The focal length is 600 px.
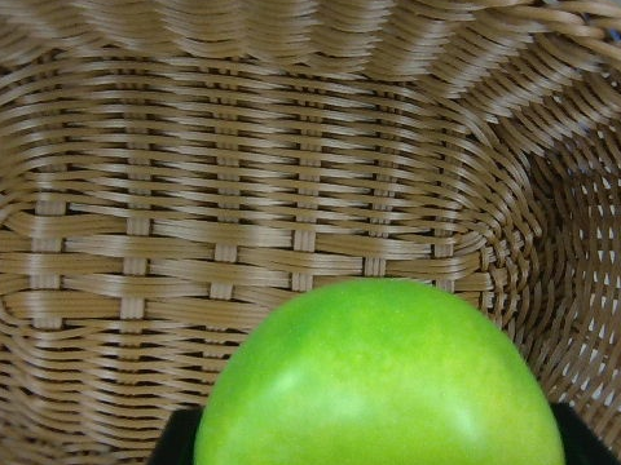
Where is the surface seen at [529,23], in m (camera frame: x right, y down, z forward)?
(0.070, -0.066, 0.187)

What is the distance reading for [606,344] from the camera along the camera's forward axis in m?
0.252

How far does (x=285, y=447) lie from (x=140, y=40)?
155 millimetres

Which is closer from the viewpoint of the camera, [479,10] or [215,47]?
[479,10]

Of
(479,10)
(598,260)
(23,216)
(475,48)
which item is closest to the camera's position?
(479,10)

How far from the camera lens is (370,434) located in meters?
0.137

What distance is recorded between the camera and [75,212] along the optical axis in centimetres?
23.9

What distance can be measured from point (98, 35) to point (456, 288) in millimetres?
176

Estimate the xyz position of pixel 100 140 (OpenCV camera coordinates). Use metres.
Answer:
(-0.080, -0.035, 0.231)

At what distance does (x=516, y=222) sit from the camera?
261mm

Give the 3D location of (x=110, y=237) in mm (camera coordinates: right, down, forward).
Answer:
(-79, 2, 239)

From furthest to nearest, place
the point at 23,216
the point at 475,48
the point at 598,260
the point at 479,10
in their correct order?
the point at 598,260 → the point at 23,216 → the point at 475,48 → the point at 479,10

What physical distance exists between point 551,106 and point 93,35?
0.565 feet

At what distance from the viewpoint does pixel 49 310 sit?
24.3 cm

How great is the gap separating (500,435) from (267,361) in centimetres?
5.7

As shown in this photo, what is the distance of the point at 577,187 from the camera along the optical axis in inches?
9.93

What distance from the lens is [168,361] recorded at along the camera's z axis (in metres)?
0.254

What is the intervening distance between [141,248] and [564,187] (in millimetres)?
179

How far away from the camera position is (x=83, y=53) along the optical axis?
224 mm

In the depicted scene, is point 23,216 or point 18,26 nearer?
point 18,26

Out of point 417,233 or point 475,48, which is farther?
point 417,233

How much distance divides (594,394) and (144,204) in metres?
0.202

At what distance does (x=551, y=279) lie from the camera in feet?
0.883
